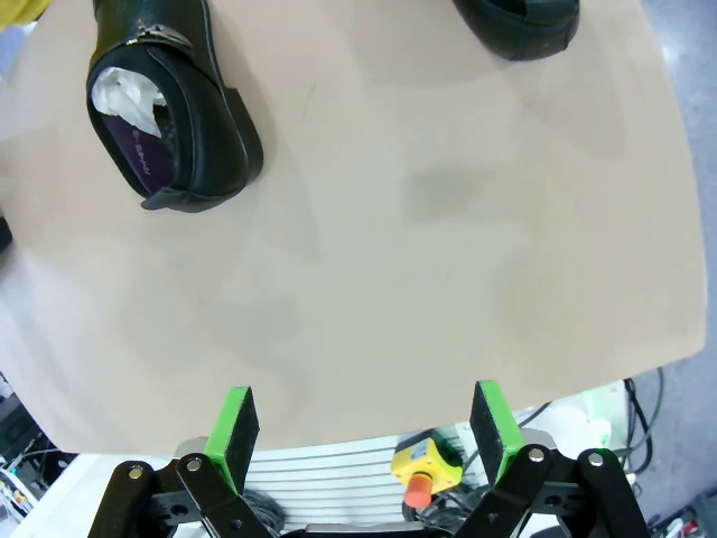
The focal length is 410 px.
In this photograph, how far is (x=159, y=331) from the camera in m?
0.41

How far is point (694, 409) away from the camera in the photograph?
1.15 meters

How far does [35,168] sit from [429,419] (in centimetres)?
53.3

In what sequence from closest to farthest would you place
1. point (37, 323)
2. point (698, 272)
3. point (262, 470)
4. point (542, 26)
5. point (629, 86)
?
point (542, 26) → point (629, 86) → point (698, 272) → point (37, 323) → point (262, 470)

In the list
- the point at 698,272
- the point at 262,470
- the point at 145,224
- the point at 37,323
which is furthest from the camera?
the point at 262,470

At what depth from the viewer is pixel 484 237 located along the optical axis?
285mm

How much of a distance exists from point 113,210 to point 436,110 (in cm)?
32.3

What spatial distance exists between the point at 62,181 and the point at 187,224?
7.54 inches

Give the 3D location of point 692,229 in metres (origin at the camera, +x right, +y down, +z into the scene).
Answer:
(0.255, -0.036, 0.235)

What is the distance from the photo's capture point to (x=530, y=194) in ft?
0.86

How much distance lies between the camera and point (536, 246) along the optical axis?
27.7cm

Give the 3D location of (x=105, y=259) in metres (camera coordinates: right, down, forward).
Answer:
(-0.283, -0.019, 0.391)

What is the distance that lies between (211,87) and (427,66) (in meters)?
0.14

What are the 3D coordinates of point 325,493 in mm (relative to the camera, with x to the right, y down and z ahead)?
(-66, 414, 698)

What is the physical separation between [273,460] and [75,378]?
0.38m

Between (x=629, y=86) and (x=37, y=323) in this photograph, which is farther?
(x=37, y=323)

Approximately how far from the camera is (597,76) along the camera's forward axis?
8.46 inches

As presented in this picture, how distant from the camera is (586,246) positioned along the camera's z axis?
267 millimetres

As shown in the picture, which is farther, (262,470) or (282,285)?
(262,470)

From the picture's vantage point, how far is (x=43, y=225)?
40.2 centimetres

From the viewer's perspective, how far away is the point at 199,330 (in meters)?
0.40

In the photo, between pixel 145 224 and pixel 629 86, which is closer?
pixel 629 86
